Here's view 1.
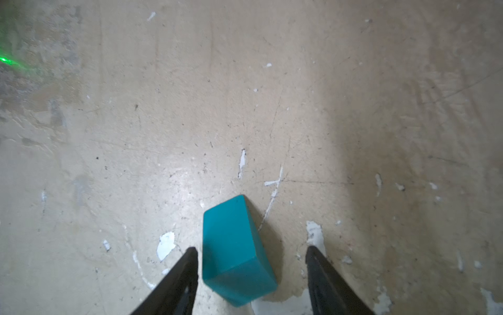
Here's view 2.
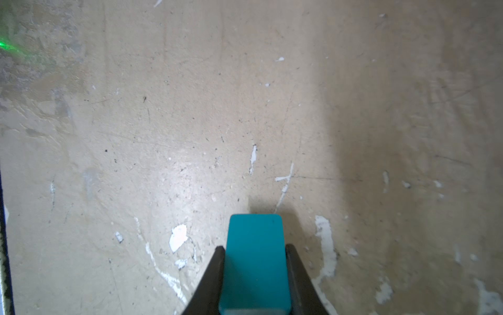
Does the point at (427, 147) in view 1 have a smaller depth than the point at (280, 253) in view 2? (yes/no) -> no
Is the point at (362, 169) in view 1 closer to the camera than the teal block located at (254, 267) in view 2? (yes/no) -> no
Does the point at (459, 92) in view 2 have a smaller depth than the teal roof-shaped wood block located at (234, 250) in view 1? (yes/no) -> no
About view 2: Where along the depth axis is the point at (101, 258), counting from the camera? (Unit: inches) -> about 5 inches
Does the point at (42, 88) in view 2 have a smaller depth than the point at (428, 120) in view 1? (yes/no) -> no
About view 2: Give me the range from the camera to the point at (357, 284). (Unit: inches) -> about 4 inches
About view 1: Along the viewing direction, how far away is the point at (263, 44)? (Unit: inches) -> about 5 inches
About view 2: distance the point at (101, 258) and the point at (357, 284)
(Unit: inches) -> about 7 inches
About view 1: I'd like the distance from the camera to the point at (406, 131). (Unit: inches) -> about 5 inches
